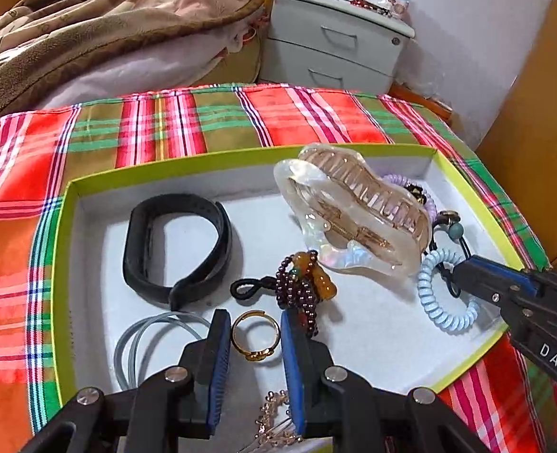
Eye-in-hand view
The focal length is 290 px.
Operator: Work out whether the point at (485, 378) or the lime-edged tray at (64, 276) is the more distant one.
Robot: point at (485, 378)
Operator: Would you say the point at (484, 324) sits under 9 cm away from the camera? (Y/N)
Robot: N.
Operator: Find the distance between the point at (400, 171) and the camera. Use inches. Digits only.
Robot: 8.9
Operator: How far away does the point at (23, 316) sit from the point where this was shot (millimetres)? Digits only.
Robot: 102
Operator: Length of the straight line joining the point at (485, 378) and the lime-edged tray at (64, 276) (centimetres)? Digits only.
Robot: 24.6
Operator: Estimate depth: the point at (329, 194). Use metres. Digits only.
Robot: 0.140
